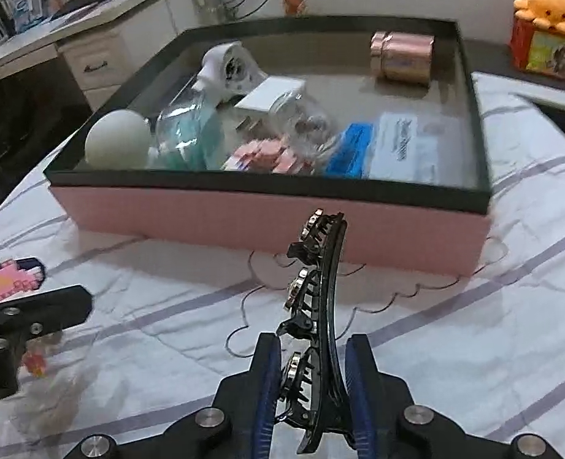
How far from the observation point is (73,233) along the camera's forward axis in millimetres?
264

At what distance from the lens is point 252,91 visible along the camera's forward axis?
324mm

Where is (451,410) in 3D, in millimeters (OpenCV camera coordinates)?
(72, 77, 138)

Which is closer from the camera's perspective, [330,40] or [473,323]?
[473,323]

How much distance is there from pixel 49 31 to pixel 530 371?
59.26 inches

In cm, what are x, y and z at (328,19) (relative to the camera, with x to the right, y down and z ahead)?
(4.0, -19.9, 31.7)

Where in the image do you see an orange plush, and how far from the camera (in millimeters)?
(547, 5), 714 millimeters

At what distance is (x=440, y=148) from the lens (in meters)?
0.196

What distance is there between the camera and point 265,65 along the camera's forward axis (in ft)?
1.198

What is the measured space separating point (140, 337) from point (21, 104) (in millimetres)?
2003

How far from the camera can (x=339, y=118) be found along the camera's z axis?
28.5 cm

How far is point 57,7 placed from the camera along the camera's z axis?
56.87 inches

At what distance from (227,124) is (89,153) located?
0.121 m

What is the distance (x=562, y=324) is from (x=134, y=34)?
1213mm

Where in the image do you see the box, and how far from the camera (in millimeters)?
[255, 183], 179 millimeters

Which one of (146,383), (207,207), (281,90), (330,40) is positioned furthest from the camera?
(330,40)

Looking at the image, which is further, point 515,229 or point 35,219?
point 35,219

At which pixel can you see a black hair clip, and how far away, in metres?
(324,274), 0.121 metres

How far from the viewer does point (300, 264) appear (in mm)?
204

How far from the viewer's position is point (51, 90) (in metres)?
2.099
